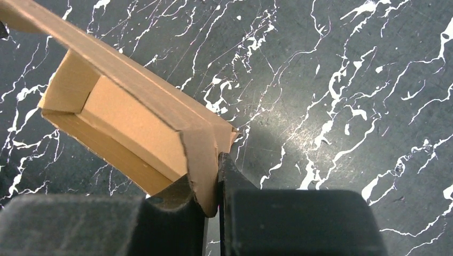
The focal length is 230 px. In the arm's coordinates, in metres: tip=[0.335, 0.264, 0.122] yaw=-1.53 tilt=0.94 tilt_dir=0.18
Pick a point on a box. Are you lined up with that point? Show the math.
Box: at (123, 117)
Going straight down, the gripper lands at: (236, 151)
Error right in the picture ≈ -0.125 m
Error up in the picture ≈ 0.038 m
Picture right, in the arm's axes = (cos(yaw), sin(yaw)) = (cos(-1.53), sin(-1.53)) = (0.041, -0.999)
Picture up, in the arm's axes = (-sin(yaw), cos(yaw)) = (0.999, 0.041)
Move = error right · picture right + error up · picture up = -0.125 · (0.041, -0.999) + 0.038 · (0.999, 0.041) = (0.033, 0.126) m
Goal = tip + move = (0.335, 0.264) + (0.033, 0.126) = (0.368, 0.390) m
Distance to move = √(0.033² + 0.126²) = 0.130 m
Lined up (within 0.02 m)? 0.130 ≥ 0.02, so no
